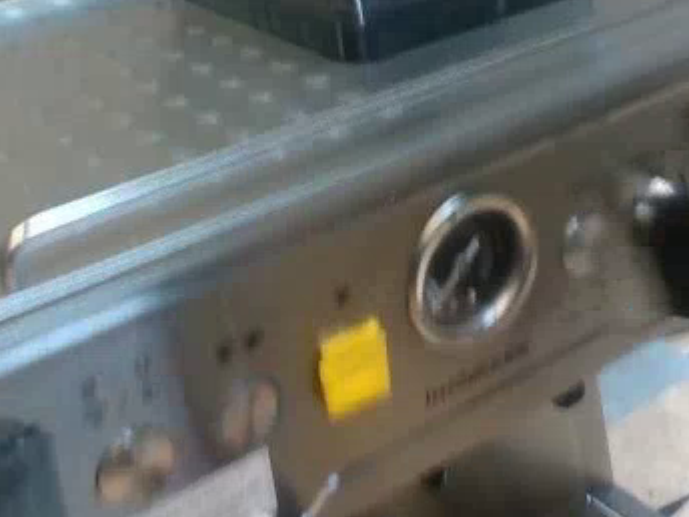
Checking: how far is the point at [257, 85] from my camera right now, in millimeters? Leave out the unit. 350
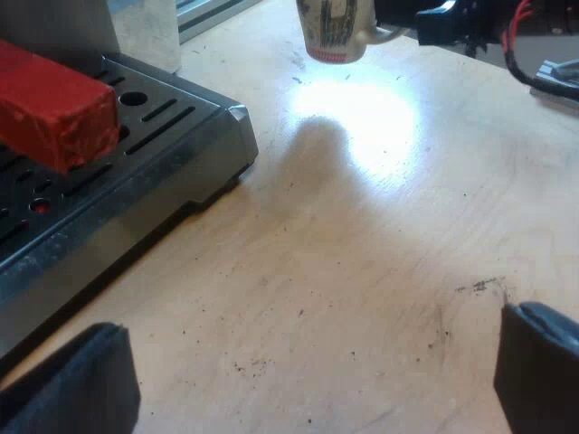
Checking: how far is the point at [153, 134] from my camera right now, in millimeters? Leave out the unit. 346
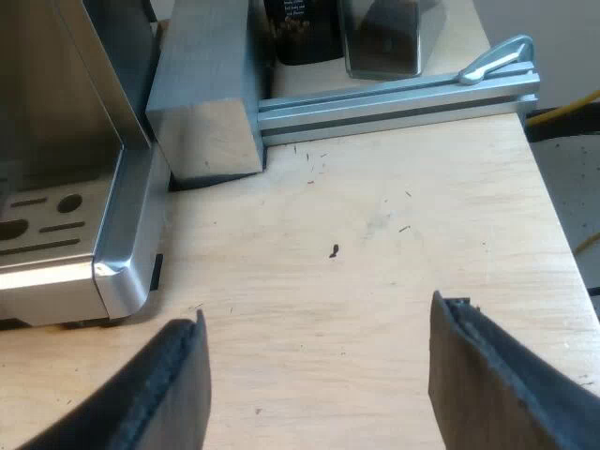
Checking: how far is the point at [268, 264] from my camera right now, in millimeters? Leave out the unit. 430
